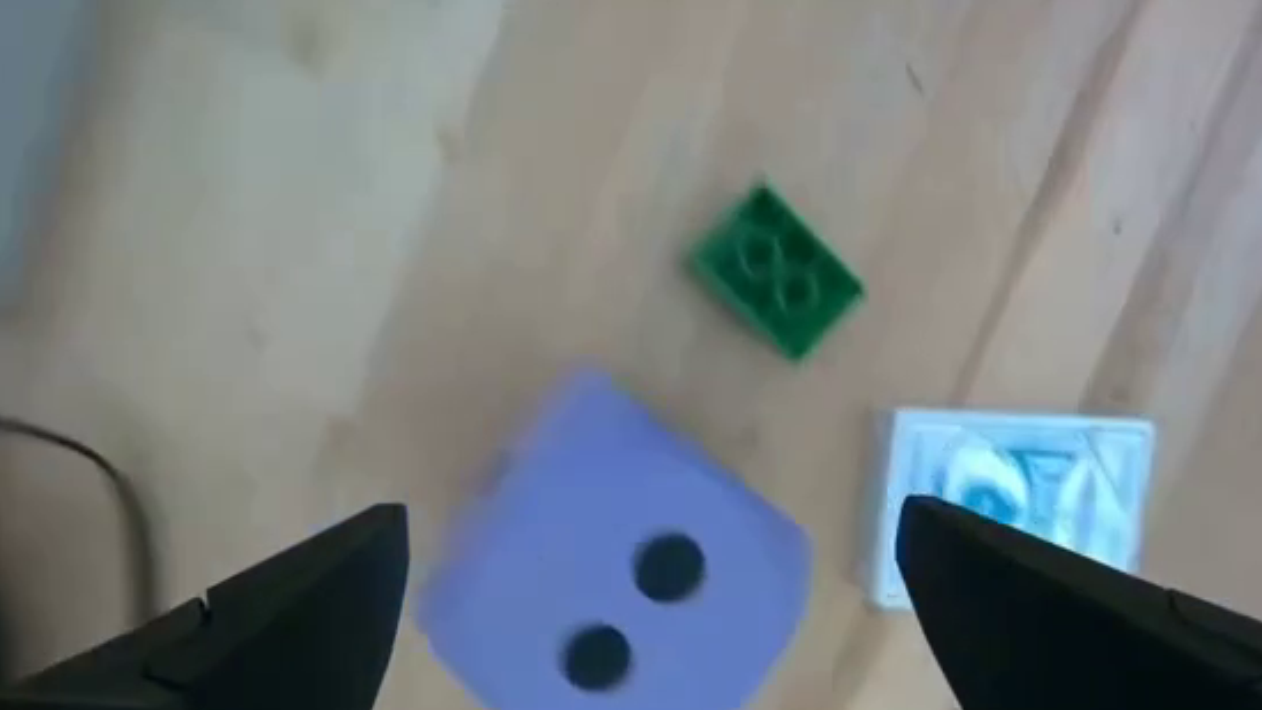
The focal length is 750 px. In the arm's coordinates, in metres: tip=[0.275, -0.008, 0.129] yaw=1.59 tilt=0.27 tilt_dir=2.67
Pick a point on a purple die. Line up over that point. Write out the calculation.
Purple die: at (610, 575)
Going straight down, the gripper lands at: (592, 448)
Gap right in the picture ≈ 0.004 m
Gap up in the picture ≈ -0.030 m
Picture right, in the arm's axes = (cos(yaw), sin(yaw)) = (cos(1.59), sin(1.59)) = (-0.019, 1.000)
Picture up, in the arm's axes = (-sin(yaw), cos(yaw)) = (-1.000, -0.019)
Move = gap right × picture right + gap up × picture up = 0.004 × (-0.019, 1.000) + (-0.030) × (-1.000, -0.019) = (0.030, 0.005) m
Target = tip + move = (0.275, -0.008) + (0.030, 0.005) = (0.305, -0.003) m
Distance to move = √(0.030² + 0.005²) = 0.030 m
Lined up already (within 0.02 m)? 0.030 ≥ 0.02, so no
